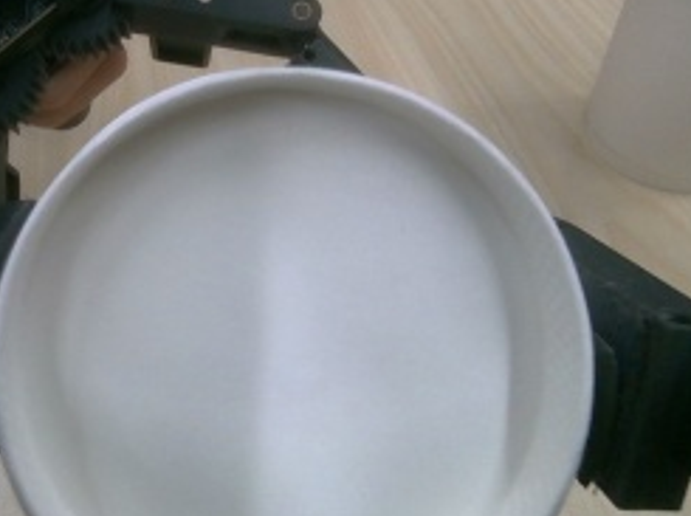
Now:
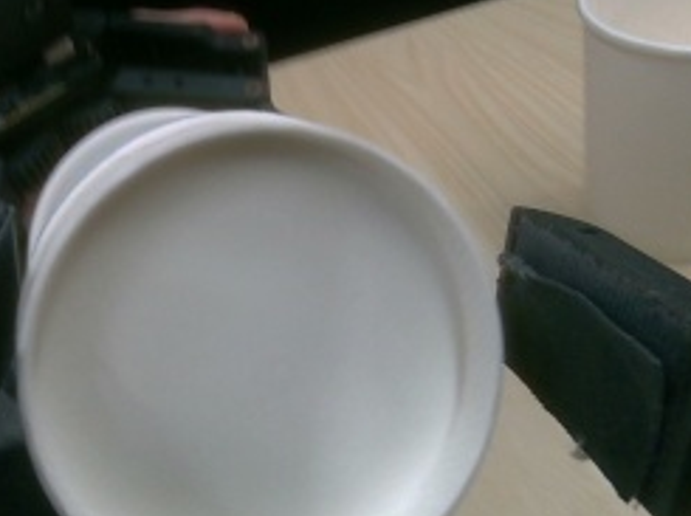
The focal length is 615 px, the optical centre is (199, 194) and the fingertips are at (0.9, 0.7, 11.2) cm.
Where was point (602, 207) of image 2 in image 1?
[606, 122]
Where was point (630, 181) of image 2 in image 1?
[651, 98]
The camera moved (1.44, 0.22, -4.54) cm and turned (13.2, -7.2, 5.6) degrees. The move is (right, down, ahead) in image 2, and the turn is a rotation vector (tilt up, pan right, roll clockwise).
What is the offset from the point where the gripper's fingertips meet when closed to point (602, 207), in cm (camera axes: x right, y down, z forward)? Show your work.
In image 1: (606, 122)
Lens distortion: small
With the camera's turn undone = (606, 122) rotated by (-13.2, 7.2, -5.6) degrees = (721, 217)
Disparity in x = 721 - 602 = 119 px
Pixels from centre = 721 - 199 = 522 px
Depth = (focal length * move right - pixels from centre * move ahead) / disparity = (615 * 1.44 - 522 * (-4.54)) / 119 = (885.6 - (-2369.88)) / 119 = 3255.48 / 119 = 27.4 cm
Right of the camera = (x - centre x) * depth / focal length = (602 - 199) * 27.4 / 615 = 18.0 cm
Down from the camera = (y - centre y) * depth / focal length = (207 - 194) * 27.4 / 615 = 0.6 cm
Offset = (right, down, depth) - fingertips = (18.0, 0.6, 27.4) - (0.9, 0.7, 11.2) = (17.1, -0.1, 16.2) cm
If I closed now, would that point be between the fingertips? no
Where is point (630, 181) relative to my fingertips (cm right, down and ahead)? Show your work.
In image 1: (651, 98)
Lens distortion: small
With the camera's turn undone = (651, 98) rotated by (-13.2, 7.2, -5.6) degrees = (766, 186)
Disparity in x = 766 - 630 = 136 px
Pixels from centre = 766 - 199 = 567 px
Depth = (focal length * move right - pixels from centre * move ahead) / disparity = (615 * 1.44 - 567 * (-4.54)) / 136 = (885.6 - (-2574.18)) / 136 = 3459.78 / 136 = 25.4 cm
Right of the camera ~ 18.0 cm
Down from the camera ~ -0.5 cm
Offset = (right, down, depth) - fingertips = (18.0, -0.5, 25.4) - (0.9, 0.7, 11.2) = (17.1, -1.2, 14.2) cm
If I closed now, would that point be between the fingertips? no
